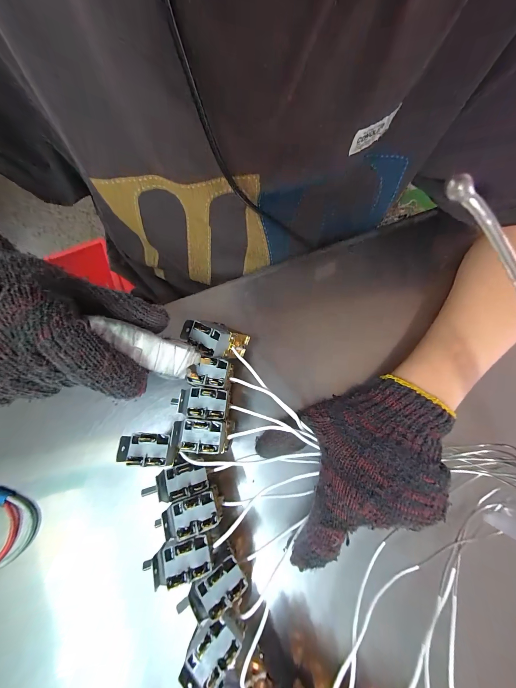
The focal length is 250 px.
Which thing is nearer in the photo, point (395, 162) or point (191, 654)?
point (191, 654)

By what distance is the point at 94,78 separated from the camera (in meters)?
0.16

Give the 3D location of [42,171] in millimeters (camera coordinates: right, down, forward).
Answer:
(-229, -183, 270)

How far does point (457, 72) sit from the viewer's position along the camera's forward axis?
190mm

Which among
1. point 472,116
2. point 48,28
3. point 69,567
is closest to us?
point 48,28

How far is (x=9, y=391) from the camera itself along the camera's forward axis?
0.14m

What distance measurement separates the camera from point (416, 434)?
18.9cm

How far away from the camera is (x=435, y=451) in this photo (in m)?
0.19

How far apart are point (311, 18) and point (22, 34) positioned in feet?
0.56

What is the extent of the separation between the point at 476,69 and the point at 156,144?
0.782 feet

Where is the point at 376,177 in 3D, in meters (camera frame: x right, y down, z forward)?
(0.123, -0.174, 0.265)

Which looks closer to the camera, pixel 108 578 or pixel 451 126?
pixel 451 126

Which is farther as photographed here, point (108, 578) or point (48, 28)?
point (108, 578)

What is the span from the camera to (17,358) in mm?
128

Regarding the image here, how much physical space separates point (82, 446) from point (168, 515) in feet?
1.83

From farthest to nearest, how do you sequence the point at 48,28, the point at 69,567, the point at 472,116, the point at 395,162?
the point at 69,567
the point at 395,162
the point at 472,116
the point at 48,28

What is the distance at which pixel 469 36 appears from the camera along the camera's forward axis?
0.18 meters

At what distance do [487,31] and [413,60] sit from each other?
2.03 inches

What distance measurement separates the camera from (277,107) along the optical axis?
0.18 meters

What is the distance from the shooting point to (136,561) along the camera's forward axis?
1.975ft

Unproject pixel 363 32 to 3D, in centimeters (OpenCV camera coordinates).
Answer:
(6.4, -19.0, 15.5)

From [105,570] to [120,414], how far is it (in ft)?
1.12

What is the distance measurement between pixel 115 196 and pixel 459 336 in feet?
1.05
